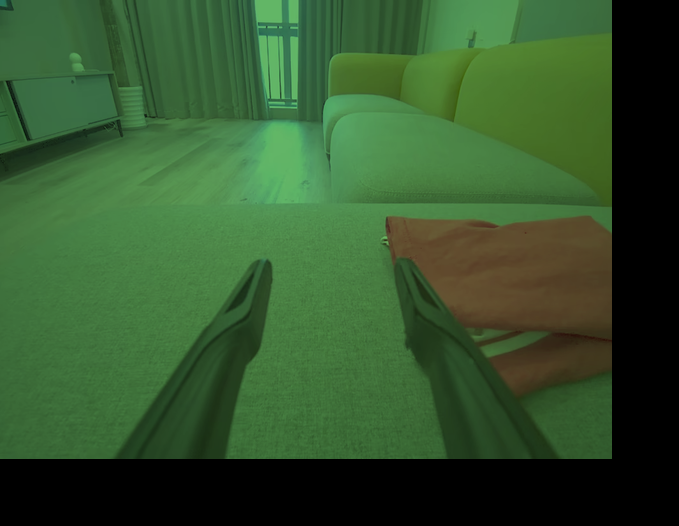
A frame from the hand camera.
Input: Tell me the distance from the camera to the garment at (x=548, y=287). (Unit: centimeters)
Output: 19.6 cm.
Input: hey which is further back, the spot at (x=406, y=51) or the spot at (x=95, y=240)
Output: The spot at (x=406, y=51).
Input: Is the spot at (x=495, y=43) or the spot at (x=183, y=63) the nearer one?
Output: The spot at (x=495, y=43).
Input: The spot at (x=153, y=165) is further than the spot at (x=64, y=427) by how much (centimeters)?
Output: 180.4 cm.
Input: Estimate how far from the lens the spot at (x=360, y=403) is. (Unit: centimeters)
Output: 17.2 cm.
